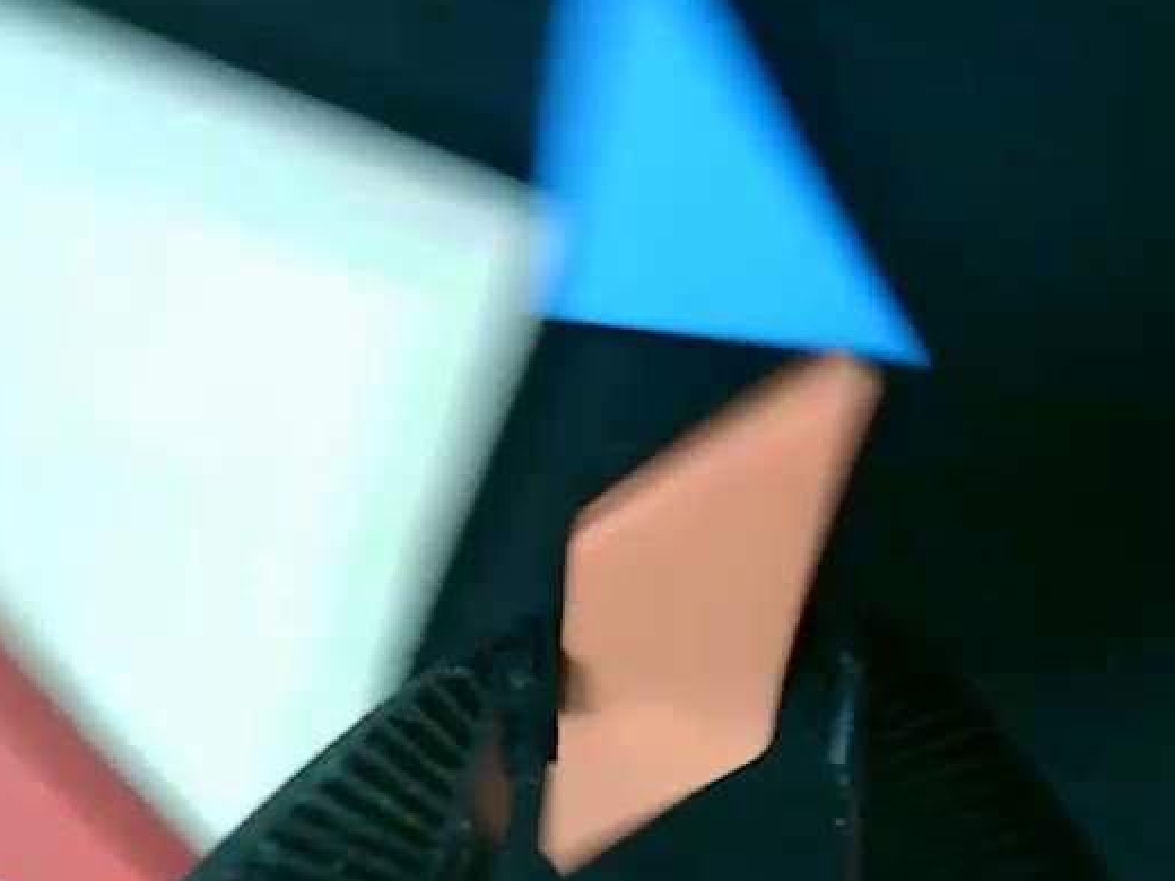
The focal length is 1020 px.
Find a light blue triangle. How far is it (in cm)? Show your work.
Pixel: (706, 222)
Edge pixels: (721, 334), (756, 56)
Size in the image = √((756 − 721)² + (334 − 56)²) = 280 px
Actual size ≈ 2.6 cm
Depth = focal length × actual size ÷ size in the image = 1020 × 2.6 ÷ 280 = 9.5 cm
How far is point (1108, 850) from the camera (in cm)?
13.9
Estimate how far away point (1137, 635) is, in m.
0.122
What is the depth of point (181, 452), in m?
0.111
